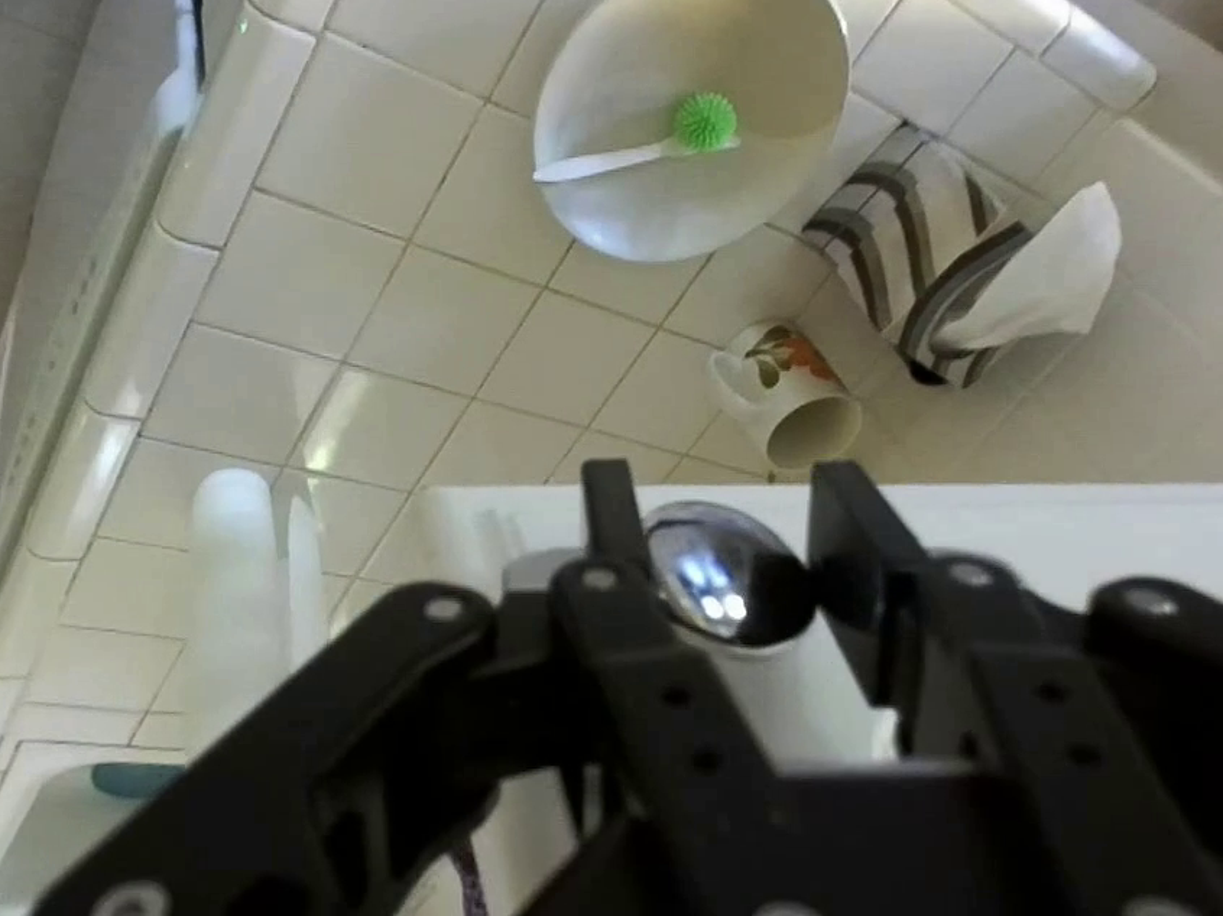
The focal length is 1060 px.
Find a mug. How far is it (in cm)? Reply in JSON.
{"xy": [784, 380], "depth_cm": 81.0}
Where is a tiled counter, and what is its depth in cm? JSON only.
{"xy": [288, 265], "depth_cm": 71.0}
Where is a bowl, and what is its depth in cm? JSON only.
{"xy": [604, 214], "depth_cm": 72.1}
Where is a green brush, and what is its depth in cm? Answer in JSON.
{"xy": [704, 123], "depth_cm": 69.4}
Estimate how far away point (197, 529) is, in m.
0.793
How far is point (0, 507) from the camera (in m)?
0.960
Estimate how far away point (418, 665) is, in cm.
10.9
